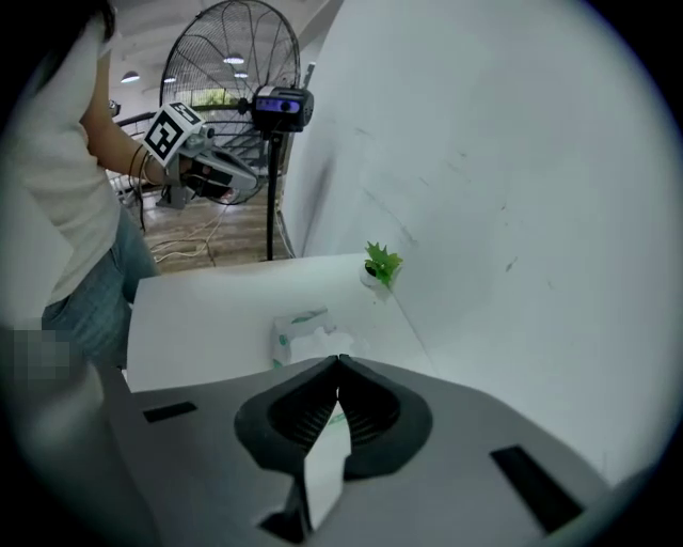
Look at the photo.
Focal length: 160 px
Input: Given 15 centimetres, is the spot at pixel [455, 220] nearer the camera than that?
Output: no
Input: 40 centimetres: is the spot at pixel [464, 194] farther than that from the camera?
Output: no
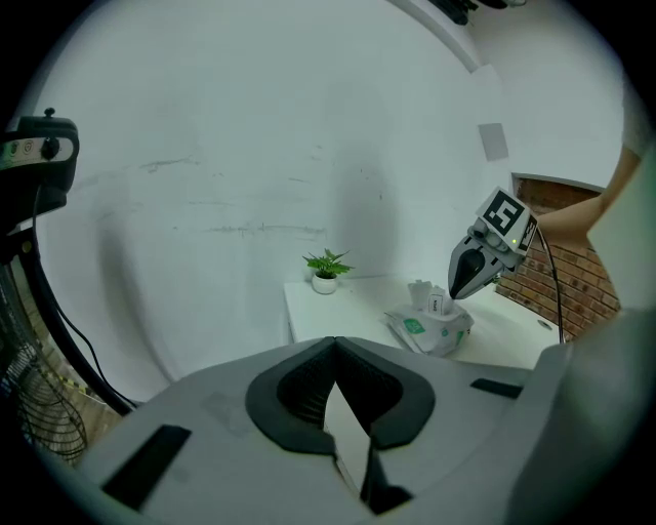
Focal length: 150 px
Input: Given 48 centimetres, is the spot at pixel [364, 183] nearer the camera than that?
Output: yes
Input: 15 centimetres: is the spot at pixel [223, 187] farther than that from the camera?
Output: yes
